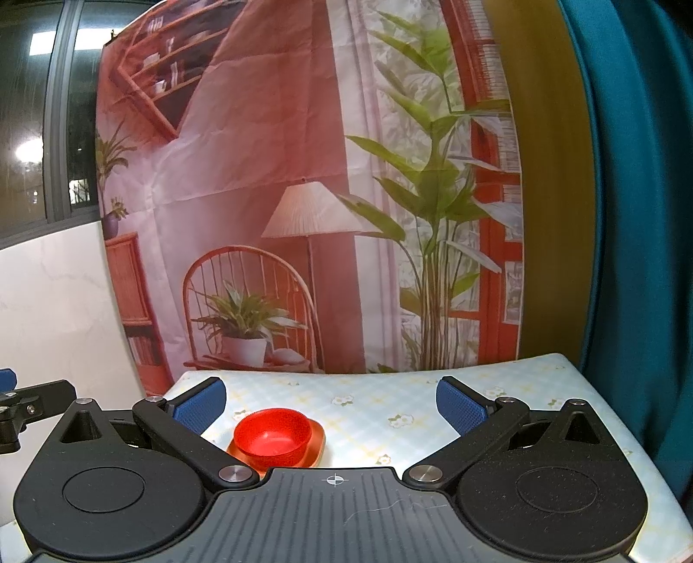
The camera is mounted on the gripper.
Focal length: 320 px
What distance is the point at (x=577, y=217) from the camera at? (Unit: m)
In camera coordinates, the point at (x=577, y=217) has a depth of 0.606 metres.
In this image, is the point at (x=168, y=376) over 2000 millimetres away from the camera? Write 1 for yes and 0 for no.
0
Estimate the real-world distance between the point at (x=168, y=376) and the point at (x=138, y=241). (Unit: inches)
The 3D distance between the point at (x=168, y=376) and the point at (x=138, y=241) comes to 17.9 inches.
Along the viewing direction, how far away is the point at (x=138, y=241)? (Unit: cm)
Seen from the camera, the point at (x=138, y=241) lies at a depth of 84.4 centimetres.
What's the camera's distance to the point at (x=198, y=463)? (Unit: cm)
The point at (x=198, y=463) sits 5.8 centimetres from the camera.
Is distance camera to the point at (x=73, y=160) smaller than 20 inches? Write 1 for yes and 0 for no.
0
